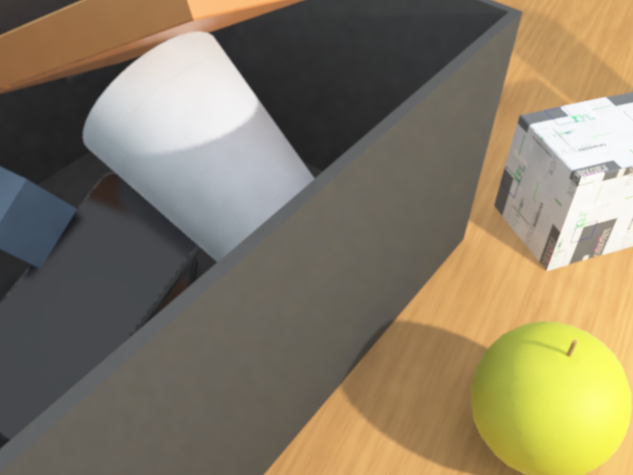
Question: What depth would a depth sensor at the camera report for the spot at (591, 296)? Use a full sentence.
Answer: The z-distance from the camera to the spot at (591, 296) is 511 millimeters.

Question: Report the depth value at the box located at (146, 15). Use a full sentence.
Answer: Seen from the camera, the box located at (146, 15) lies at a depth of 323 millimeters.

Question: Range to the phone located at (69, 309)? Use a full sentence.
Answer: Relative to the camera, the phone located at (69, 309) sits at a depth of 418 millimeters.

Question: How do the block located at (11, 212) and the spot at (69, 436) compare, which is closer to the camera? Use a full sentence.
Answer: From the camera's viewpoint, the closer of the block located at (11, 212) and the spot at (69, 436) is the spot at (69, 436).

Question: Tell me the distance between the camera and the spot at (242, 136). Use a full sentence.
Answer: The z-distance from the camera to the spot at (242, 136) is 382 millimeters.

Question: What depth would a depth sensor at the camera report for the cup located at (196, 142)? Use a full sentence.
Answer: The range from the camera to the cup located at (196, 142) is 376 millimeters.

